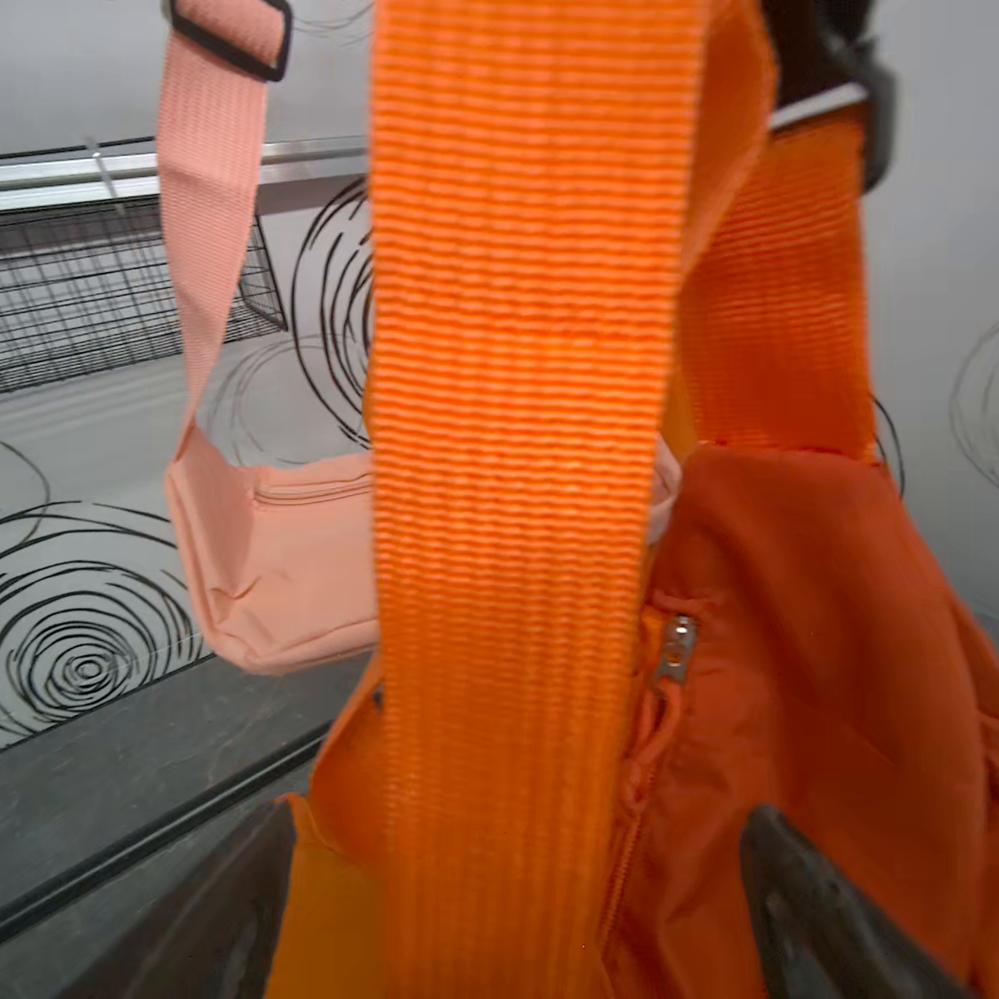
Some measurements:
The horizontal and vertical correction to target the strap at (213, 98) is 117 mm to the left and 123 mm up.
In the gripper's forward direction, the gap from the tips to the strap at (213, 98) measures 198 mm.
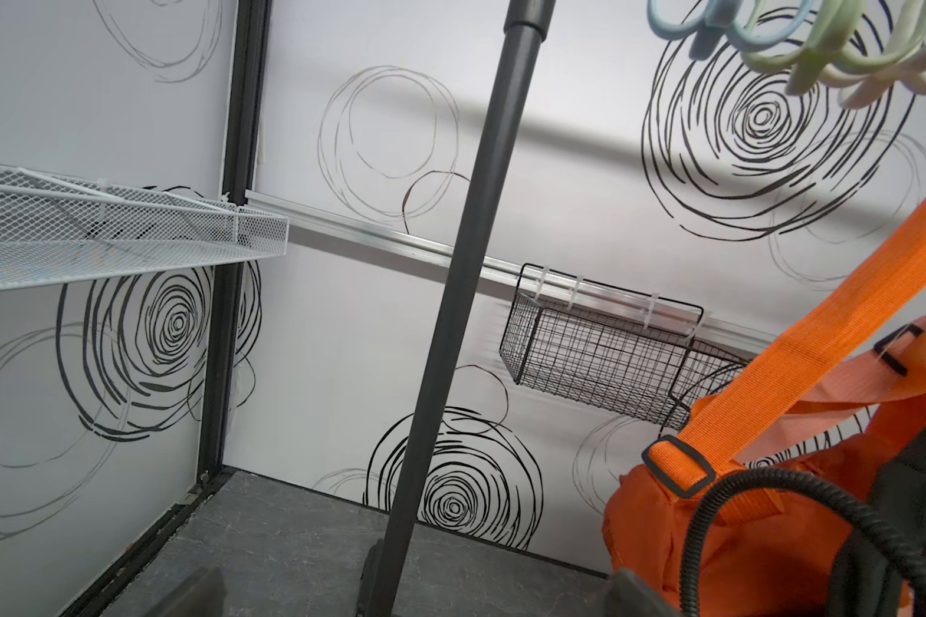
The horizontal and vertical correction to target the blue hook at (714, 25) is 170 mm to the right and 145 mm up.
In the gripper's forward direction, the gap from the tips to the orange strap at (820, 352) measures 163 mm.
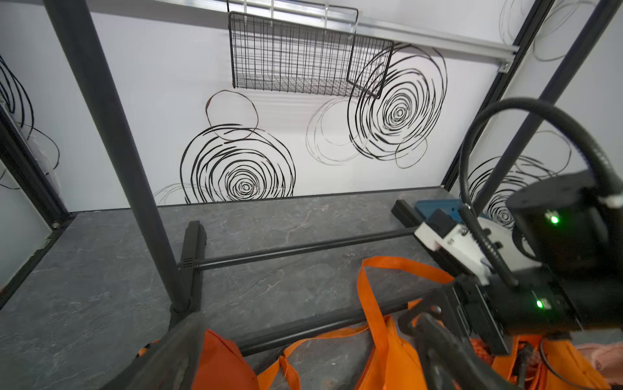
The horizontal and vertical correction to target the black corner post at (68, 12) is 160 mm to the left and 126 mm up.
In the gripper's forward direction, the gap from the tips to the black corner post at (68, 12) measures 119 mm.
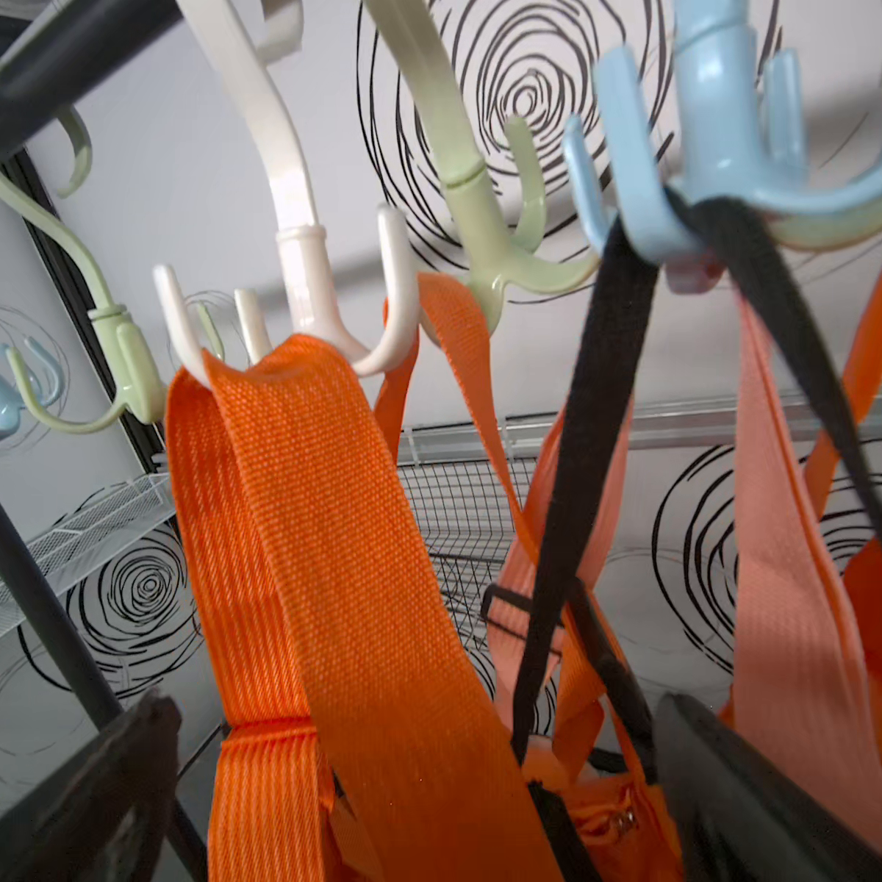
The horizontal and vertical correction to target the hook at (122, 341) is 128 mm to the left and 29 mm up.
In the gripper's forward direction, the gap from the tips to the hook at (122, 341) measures 141 mm.
